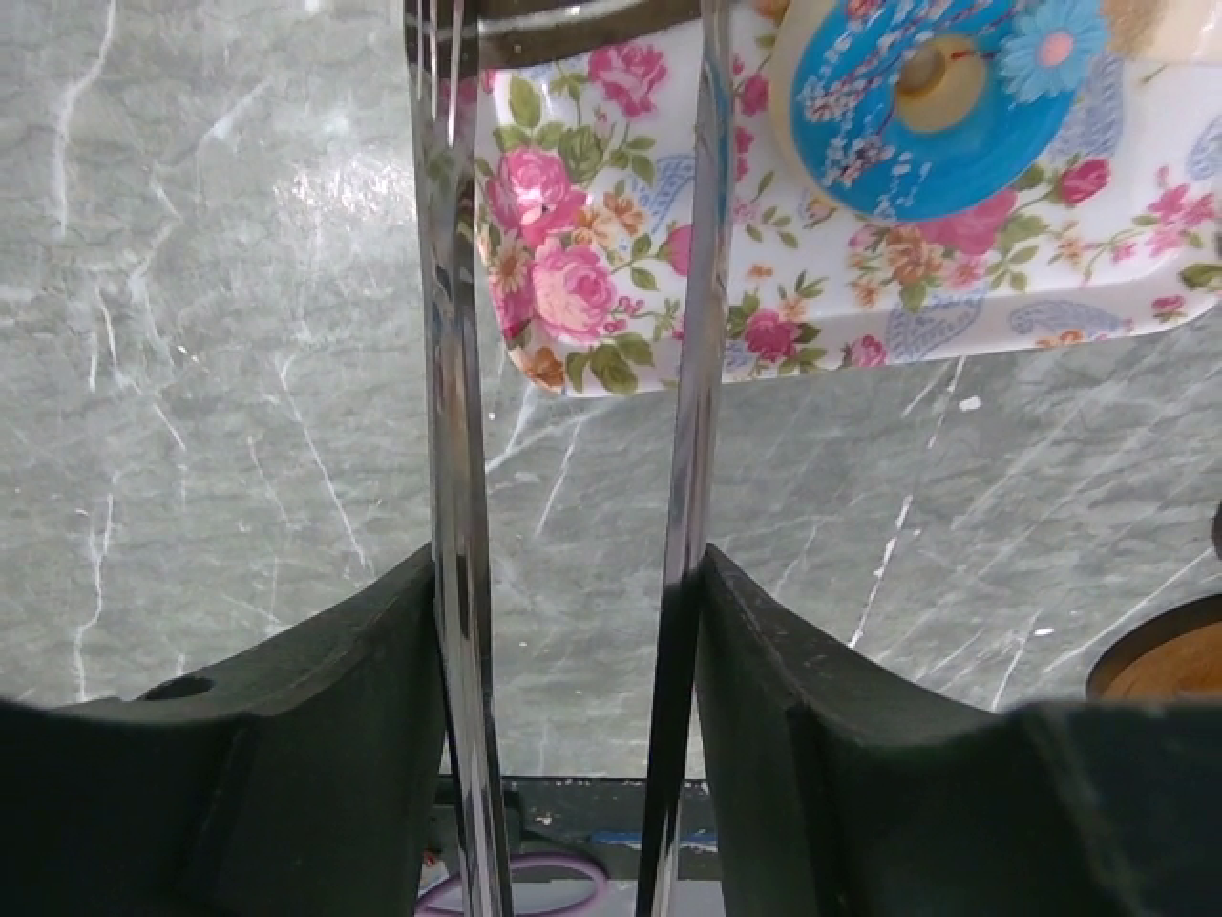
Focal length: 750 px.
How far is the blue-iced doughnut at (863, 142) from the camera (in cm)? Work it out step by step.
Real size ≈ 6.1 cm
Edge pixels: (787, 110), (1068, 110)
Size in the image = 1068 - 787 = 281 px
Depth = focal length * real size / size in the image = 750 * 6.1 / 281 = 16.3 cm
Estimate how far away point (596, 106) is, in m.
0.193
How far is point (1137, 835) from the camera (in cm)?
3.0
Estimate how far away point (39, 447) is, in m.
0.267
